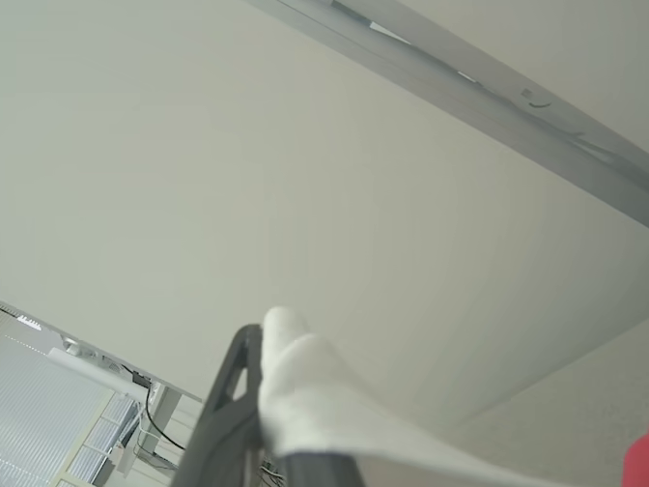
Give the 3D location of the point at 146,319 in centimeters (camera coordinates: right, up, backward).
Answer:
(-37.0, -15.6, -94.4)

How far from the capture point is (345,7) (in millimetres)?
575

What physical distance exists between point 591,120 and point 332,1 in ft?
1.042

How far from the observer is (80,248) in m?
0.869

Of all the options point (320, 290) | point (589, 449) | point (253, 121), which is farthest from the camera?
point (320, 290)

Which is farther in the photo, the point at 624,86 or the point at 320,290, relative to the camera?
the point at 320,290

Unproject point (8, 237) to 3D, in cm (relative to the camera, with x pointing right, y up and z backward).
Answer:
(-64.3, 1.6, -90.3)

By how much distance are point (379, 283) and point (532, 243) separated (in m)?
0.225

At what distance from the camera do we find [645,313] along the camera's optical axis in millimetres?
700

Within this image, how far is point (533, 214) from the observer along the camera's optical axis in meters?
0.656

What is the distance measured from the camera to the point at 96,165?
29.06 inches

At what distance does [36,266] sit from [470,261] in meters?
0.847

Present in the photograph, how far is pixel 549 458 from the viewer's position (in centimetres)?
43.6

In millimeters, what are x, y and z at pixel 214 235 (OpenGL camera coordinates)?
(-184, 14, -785)

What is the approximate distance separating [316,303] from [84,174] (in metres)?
0.445

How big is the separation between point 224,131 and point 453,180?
311mm

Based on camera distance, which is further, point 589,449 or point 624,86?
point 624,86

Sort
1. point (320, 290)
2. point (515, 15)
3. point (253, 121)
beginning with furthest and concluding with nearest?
1. point (320, 290)
2. point (253, 121)
3. point (515, 15)

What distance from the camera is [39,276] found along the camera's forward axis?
0.956 metres

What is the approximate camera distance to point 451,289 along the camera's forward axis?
757 millimetres

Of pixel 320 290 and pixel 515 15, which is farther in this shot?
pixel 320 290

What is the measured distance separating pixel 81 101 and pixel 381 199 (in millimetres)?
451

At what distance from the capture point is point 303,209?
0.727 meters
